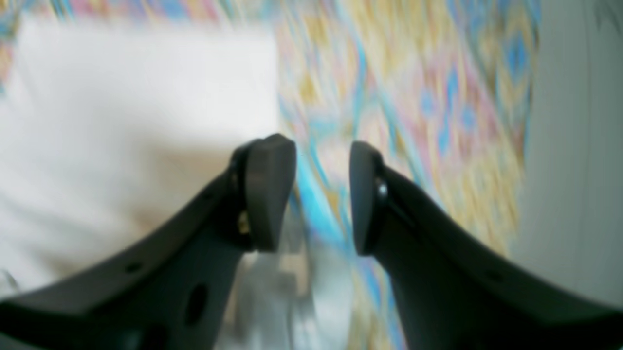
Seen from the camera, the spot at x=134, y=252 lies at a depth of 6.1cm.
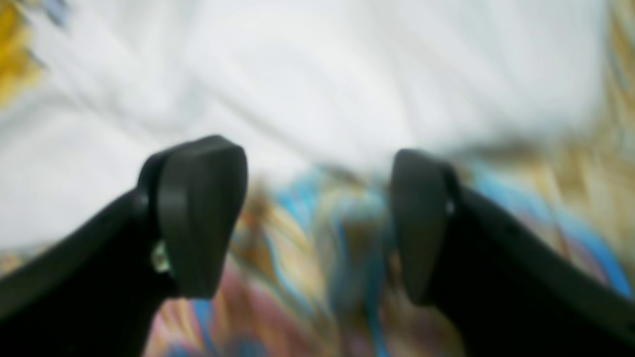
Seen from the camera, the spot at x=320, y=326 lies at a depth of 15.7cm.
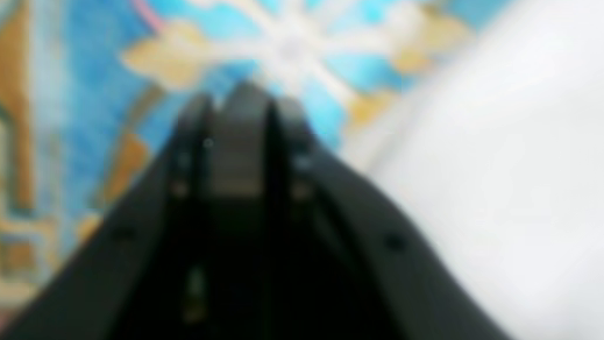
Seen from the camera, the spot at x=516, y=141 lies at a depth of 11.5cm.
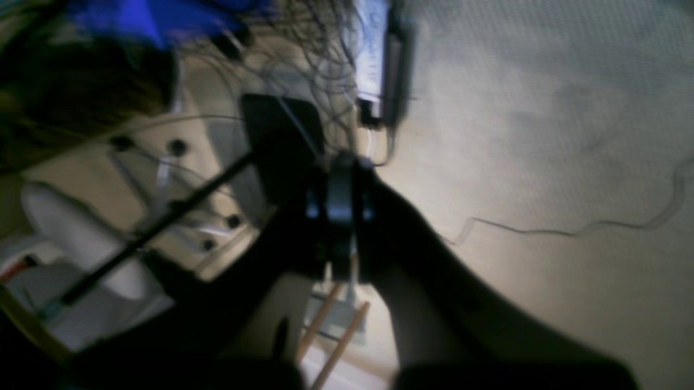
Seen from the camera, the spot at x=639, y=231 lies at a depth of 33.3cm.
